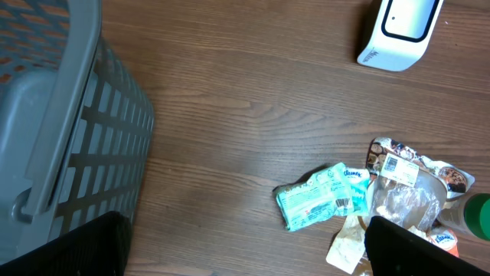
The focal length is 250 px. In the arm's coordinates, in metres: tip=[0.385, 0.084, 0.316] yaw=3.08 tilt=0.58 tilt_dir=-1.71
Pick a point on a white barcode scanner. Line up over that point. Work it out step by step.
White barcode scanner: at (400, 33)
Where the gripper would land: (235, 181)
Offset right in the picture ≈ 0.249 m
Offset up in the picture ≈ 0.229 m
Picture right, in the arm's axes = (cos(yaw), sin(yaw)) = (cos(3.08), sin(3.08)) = (-0.998, 0.062)
Picture up, in the arm's axes = (-sin(yaw), cos(yaw)) = (-0.062, -0.998)
Move = offset right * picture right + offset up * picture up = 0.249 * (-0.998, 0.062) + 0.229 * (-0.062, -0.998) = (-0.263, -0.213) m
Target = tip + move = (0.385, 0.084) + (-0.263, -0.213) = (0.122, -0.129) m
Length of the move = sqrt((-0.263)^2 + (-0.213)^2) = 0.338 m
Already lined up (within 0.02 m)? 0.338 >= 0.02, so no
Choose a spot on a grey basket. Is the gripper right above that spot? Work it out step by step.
Grey basket: at (77, 108)
Where the gripper would land: (235, 181)
Offset right in the picture ≈ -0.101 m
Offset up in the picture ≈ 0.058 m
Picture right, in the arm's axes = (cos(yaw), sin(yaw)) = (cos(3.08), sin(3.08)) = (-0.998, 0.062)
Picture up, in the arm's axes = (-sin(yaw), cos(yaw)) = (-0.062, -0.998)
Move = offset right * picture right + offset up * picture up = -0.101 * (-0.998, 0.062) + 0.058 * (-0.062, -0.998) = (0.097, -0.064) m
Target = tip + move = (0.385, 0.084) + (0.097, -0.064) = (0.482, 0.020) m
Length of the move = sqrt(0.097^2 + (-0.064)^2) = 0.116 m
Lined up (within 0.02 m)? 0.116 >= 0.02, so no
